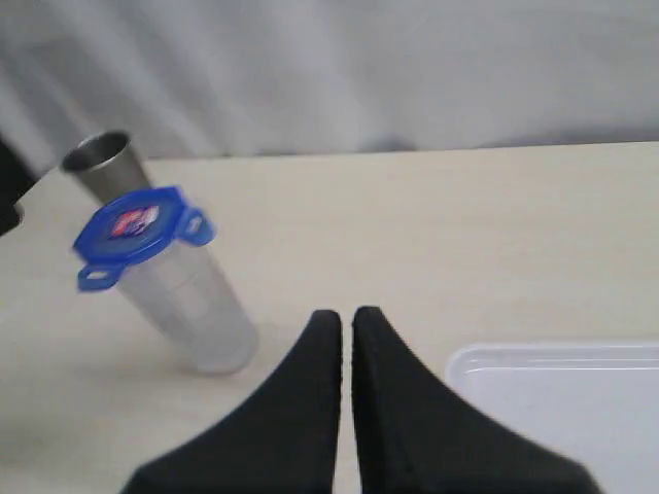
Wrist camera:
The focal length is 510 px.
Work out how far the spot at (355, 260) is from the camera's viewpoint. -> 52.4 cm
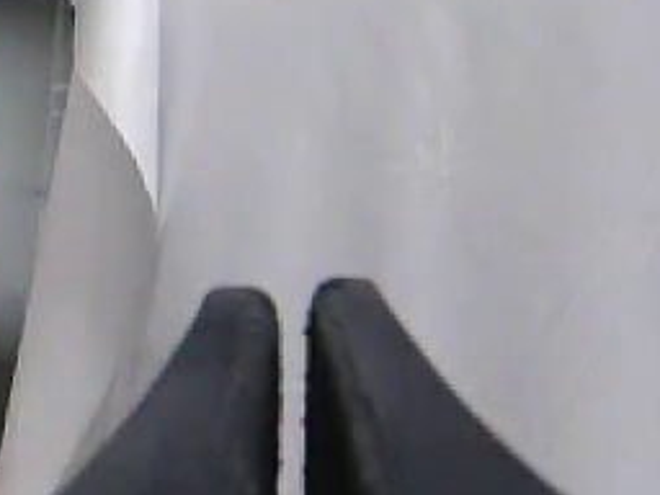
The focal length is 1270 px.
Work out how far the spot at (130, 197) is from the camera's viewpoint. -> 102.0 cm
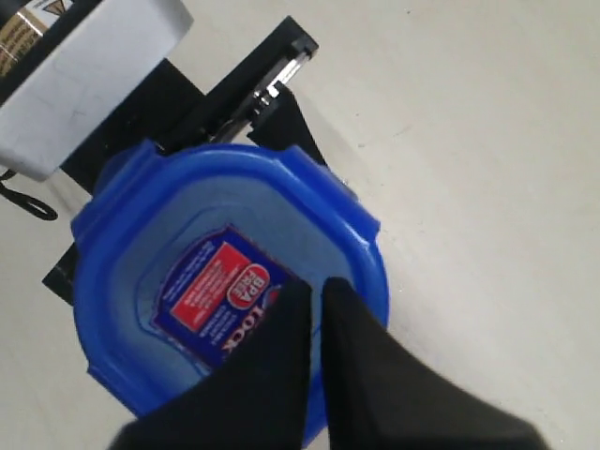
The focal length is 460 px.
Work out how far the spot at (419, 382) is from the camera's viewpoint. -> 6.9 cm
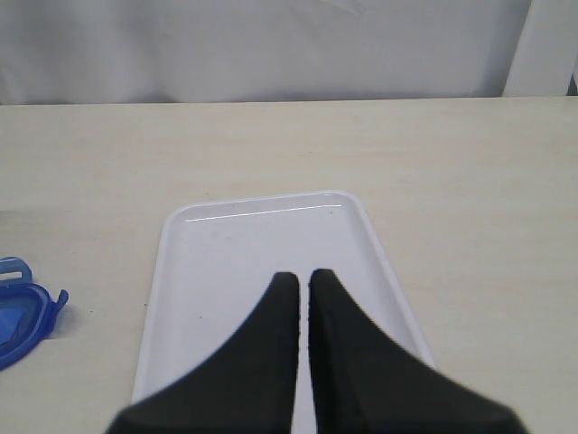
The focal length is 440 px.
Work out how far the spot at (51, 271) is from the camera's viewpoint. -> 38.4 cm
